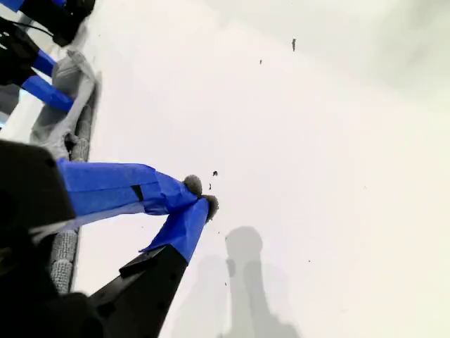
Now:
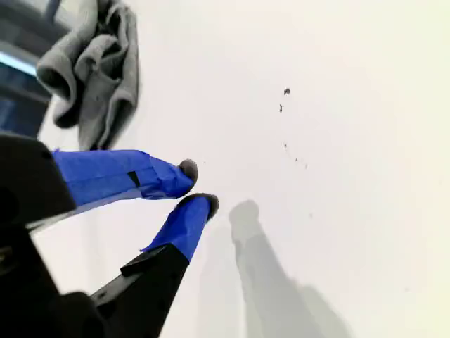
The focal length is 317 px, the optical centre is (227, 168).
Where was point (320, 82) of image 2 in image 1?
[242, 171]
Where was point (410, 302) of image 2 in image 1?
out of view
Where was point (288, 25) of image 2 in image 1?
[222, 120]
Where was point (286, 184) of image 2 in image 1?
[210, 251]
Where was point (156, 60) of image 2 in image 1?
[108, 121]
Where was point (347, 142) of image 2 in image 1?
[256, 222]
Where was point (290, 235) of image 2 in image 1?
[208, 297]
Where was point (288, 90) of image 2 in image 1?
[218, 172]
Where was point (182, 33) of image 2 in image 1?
[135, 103]
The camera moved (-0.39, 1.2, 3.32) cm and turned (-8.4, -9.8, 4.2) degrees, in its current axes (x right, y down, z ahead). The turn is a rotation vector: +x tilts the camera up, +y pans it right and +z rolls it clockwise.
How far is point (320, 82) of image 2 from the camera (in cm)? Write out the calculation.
Match in image 1: (242, 171)
Lens distortion: small
Without the rotation = (242, 171) rotated by (8.4, 9.8, -4.2) degrees = (296, 121)
Shift in y = 121 - 82 = 39 px
Pixels from centre = 121 - 168 = -47 px
Depth = (focal length * move down - pixels from centre * move ahead) / shift = (317 * 1.2 - (-47) * 3.32) / 39 = (380.4 - (-156.04)) / 39 = 536.44 / 39 = 13.8 cm
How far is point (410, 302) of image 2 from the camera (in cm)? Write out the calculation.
Match in image 1: out of view, so can't triangulate
Estimated depth: about 9.5 cm
